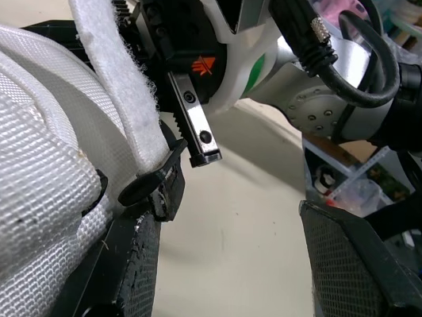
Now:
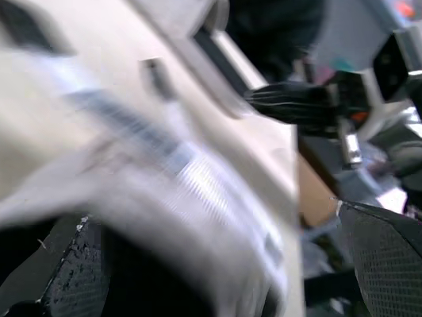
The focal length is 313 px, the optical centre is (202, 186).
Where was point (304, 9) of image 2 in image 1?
out of view
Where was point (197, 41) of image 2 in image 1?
out of view
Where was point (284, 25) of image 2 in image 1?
out of view
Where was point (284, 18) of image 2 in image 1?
out of view
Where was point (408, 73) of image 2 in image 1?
out of view
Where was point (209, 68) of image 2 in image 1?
out of view
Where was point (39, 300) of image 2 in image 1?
on the gripper
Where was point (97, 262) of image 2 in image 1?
on the gripper
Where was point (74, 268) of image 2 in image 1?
on the gripper
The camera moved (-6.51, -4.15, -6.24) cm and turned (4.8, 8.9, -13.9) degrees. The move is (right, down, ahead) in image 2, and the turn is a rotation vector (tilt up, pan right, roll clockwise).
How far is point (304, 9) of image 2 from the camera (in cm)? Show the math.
Match in image 1: out of view, so can't triangulate
Estimated depth ≈ 80.8 cm
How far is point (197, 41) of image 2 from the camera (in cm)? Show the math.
Match in image 1: out of view, so can't triangulate
Estimated depth ≈ 39.8 cm
